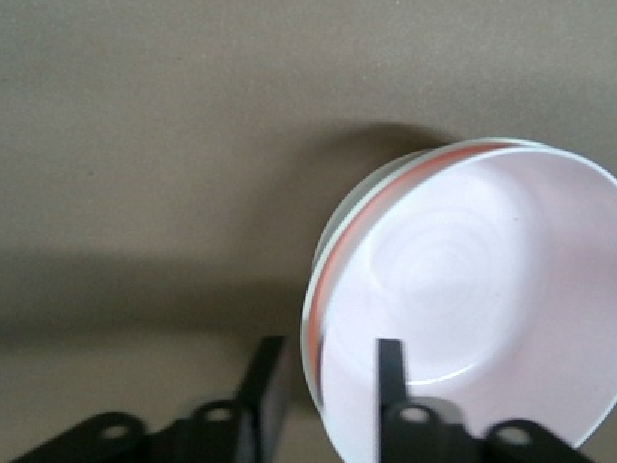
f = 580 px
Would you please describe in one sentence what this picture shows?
The picture shows a stack of round, pale containers on a plain brownish-grey surface, with black gripper fingers at the bottom edge.
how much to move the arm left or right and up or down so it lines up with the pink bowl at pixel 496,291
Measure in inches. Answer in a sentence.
Shift it 2 inches to the right and 1 inch up.
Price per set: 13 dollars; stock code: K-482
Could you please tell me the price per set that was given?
13 dollars
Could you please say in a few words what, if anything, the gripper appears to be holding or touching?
One finger overlaps the stacked containers; a firm grip isn't clear.
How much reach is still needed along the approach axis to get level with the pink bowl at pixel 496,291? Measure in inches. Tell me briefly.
Approx. 2 inches.
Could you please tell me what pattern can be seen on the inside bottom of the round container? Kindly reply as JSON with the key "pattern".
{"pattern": "faint concentric rings"}
